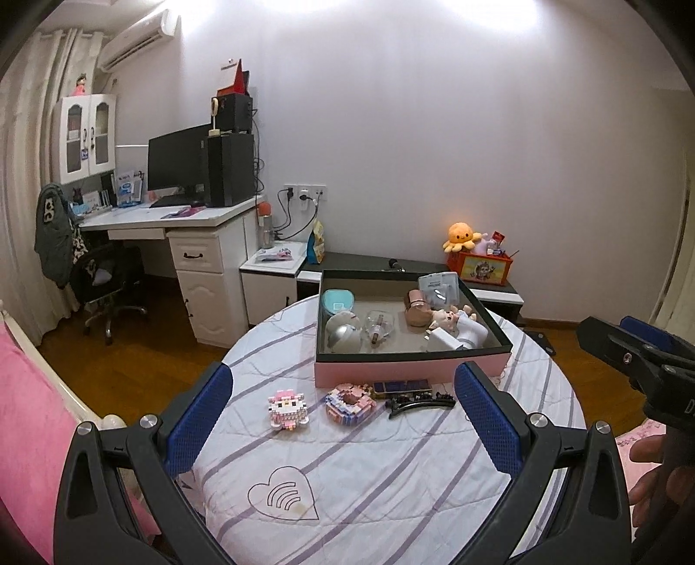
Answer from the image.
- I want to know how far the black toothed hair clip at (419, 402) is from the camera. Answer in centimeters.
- Its depth is about 30.6cm.
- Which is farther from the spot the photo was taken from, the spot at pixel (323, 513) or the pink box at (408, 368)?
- That would be the pink box at (408, 368).
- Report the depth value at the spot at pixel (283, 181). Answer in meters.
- The camera is 1.444m from the spot at pixel (283, 181).
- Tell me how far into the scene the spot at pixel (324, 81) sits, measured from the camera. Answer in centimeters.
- About 114.6cm from the camera.
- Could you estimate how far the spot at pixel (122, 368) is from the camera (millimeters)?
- I'd say 1095mm.
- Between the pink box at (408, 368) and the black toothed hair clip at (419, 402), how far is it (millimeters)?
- My estimate is 47mm.
